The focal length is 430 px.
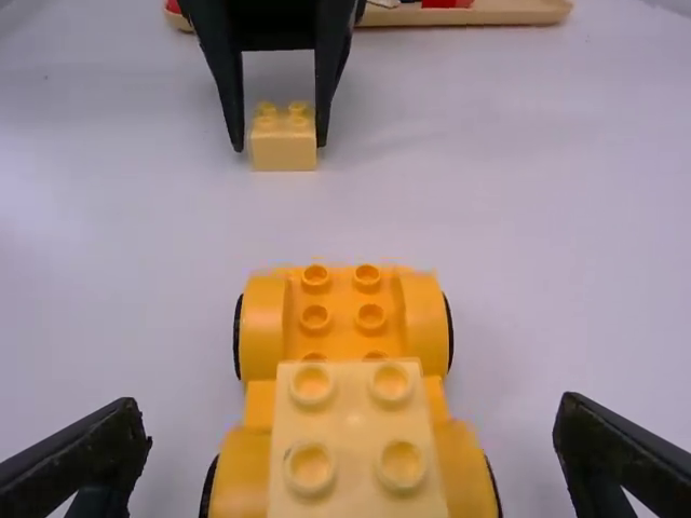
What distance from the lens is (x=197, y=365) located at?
0.14 meters

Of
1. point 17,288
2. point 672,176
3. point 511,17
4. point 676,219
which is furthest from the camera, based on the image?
point 511,17

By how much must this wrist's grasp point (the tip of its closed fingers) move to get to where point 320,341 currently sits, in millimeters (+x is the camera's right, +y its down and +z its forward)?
(-8, -13, 25)

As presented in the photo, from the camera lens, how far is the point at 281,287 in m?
0.12

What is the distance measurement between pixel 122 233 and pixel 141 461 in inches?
4.51

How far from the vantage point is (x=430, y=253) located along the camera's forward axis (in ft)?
0.58

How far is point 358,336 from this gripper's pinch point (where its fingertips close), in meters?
0.03

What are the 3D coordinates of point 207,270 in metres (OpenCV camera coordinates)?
(-0.055, 0.002, 0.166)

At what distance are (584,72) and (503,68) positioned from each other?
6.2 cm

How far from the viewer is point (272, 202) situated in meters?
0.20

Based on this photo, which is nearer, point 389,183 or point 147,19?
point 389,183

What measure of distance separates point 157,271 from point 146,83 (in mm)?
187

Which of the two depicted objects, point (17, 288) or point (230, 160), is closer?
point (17, 288)

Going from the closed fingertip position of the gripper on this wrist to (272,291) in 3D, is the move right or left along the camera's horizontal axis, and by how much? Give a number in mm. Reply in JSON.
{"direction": "left", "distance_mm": 21}

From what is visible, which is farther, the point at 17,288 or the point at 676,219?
the point at 676,219

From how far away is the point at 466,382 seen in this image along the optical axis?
0.14 m

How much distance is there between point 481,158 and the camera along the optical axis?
0.23 meters

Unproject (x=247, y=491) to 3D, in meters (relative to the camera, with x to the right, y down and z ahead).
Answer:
(-0.019, 0.043, 0.079)

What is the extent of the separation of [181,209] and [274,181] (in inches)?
1.81

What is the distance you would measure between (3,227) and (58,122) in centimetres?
9.7

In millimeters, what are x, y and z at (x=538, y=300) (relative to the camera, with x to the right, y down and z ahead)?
(72, 14, 159)

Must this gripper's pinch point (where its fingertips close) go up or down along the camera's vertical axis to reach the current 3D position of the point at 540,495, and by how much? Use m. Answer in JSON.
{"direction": "down", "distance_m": 0.027}

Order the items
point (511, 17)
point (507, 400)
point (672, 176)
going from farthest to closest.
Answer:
1. point (511, 17)
2. point (672, 176)
3. point (507, 400)

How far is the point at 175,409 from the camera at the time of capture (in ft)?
0.41

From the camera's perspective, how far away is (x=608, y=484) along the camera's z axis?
81mm

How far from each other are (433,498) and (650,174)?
22.6 centimetres

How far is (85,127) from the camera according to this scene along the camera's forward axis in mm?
245
